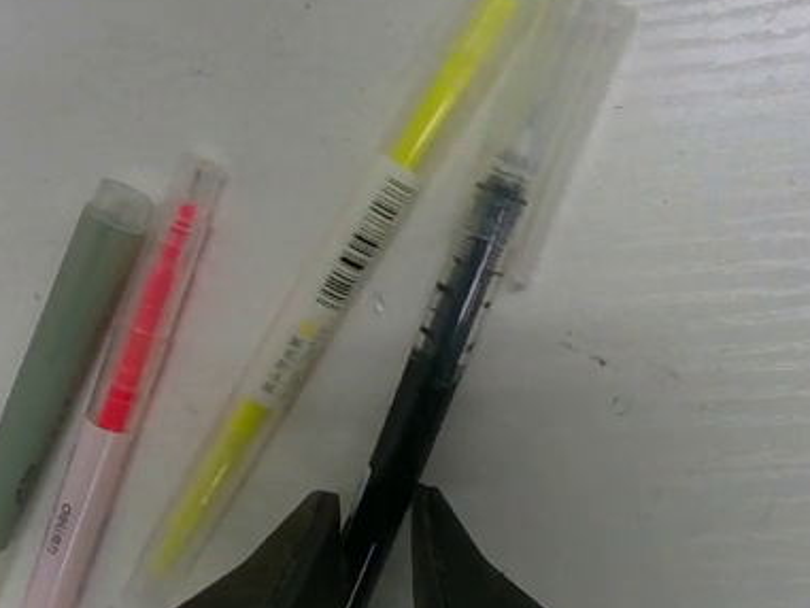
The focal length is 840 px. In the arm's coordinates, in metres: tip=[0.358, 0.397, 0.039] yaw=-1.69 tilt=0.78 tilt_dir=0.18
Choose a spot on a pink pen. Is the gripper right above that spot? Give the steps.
Pink pen: at (158, 288)
Spot straight below the gripper: (382, 503)
Error right in the image ≈ -0.041 m
Error up in the image ≈ 0.039 m
Image right, in the arm's axes = (cos(yaw), sin(yaw)) = (cos(-1.69), sin(-1.69)) = (-0.119, -0.993)
Image up, in the arm's axes = (-sin(yaw), cos(yaw)) = (0.993, -0.119)
Move = error right × image right + error up × image up = -0.041 × (-0.119, -0.993) + 0.039 × (0.993, -0.119) = (0.044, 0.036) m
New position = tip + move = (0.358, 0.397) + (0.044, 0.036) = (0.402, 0.433) m
Distance to move = √(0.044² + 0.036²) = 0.057 m
Lined up (within 0.02 m)? 0.057 ≥ 0.02, so no
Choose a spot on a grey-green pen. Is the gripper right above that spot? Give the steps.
Grey-green pen: at (107, 239)
Spot straight below the gripper: (382, 503)
Error right in the image ≈ -0.050 m
Error up in the image ≈ 0.048 m
Image right, in the arm's axes = (cos(yaw), sin(yaw)) = (cos(-1.69), sin(-1.69)) = (-0.119, -0.993)
Image up, in the arm's axes = (-sin(yaw), cos(yaw)) = (0.993, -0.119)
Move = error right × image right + error up × image up = -0.050 × (-0.119, -0.993) + 0.048 × (0.993, -0.119) = (0.054, 0.044) m
New position = tip + move = (0.358, 0.397) + (0.054, 0.044) = (0.412, 0.441) m
Distance to move = √(0.054² + 0.044²) = 0.070 m
Lined up (within 0.02 m)? 0.070 ≥ 0.02, so no
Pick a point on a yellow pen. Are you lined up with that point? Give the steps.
Yellow pen: at (494, 22)
Spot straight below the gripper: (382, 503)
Error right in the image ≈ 0.021 m
Error up in the image ≈ 0.081 m
Image right, in the arm's axes = (cos(yaw), sin(yaw)) = (cos(-1.69), sin(-1.69)) = (-0.119, -0.993)
Image up, in the arm's axes = (-sin(yaw), cos(yaw)) = (0.993, -0.119)
Move = error right × image right + error up × image up = 0.021 × (-0.119, -0.993) + 0.081 × (0.993, -0.119) = (0.078, -0.030) m
New position = tip + move = (0.358, 0.397) + (0.078, -0.030) = (0.436, 0.367) m
Distance to move = √(0.078² + (-0.030)²) = 0.084 m
Lined up (within 0.02 m)? 0.084 ≥ 0.02, so no
